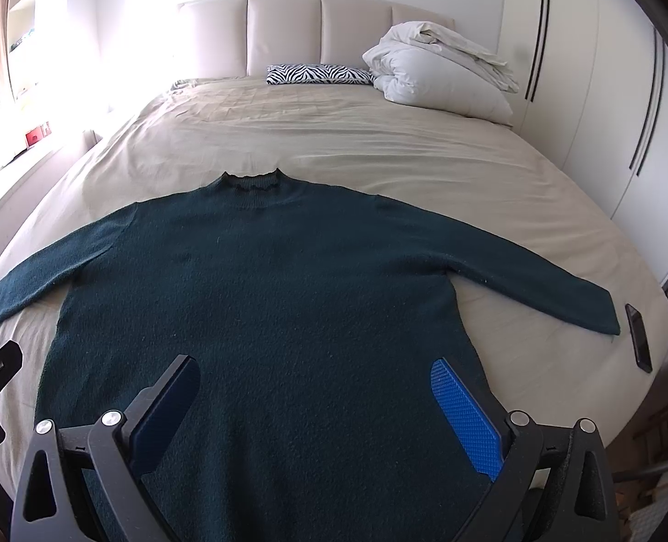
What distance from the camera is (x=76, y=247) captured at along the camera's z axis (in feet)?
1.033

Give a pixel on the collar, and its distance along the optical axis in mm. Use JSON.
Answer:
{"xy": [250, 184], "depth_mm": 454}

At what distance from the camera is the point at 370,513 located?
0.158 m

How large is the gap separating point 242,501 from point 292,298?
207mm

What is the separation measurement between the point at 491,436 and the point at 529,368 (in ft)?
0.905

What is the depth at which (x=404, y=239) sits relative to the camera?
0.386 meters

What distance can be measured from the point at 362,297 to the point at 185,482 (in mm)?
254

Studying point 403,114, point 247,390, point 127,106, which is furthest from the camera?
point 127,106

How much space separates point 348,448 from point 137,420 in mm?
183

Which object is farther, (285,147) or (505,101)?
(505,101)

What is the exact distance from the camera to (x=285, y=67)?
51.50 inches

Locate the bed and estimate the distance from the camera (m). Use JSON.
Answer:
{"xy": [323, 134], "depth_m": 0.689}

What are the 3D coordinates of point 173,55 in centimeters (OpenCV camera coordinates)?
(-104.0, -145.8, 125.4)

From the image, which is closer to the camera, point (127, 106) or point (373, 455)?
point (373, 455)

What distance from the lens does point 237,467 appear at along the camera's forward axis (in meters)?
0.175

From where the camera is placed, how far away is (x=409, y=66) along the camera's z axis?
929mm

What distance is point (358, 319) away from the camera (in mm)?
288

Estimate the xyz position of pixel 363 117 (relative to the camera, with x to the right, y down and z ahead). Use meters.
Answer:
(0.104, -0.509, 0.842)

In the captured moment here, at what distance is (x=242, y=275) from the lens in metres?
0.314
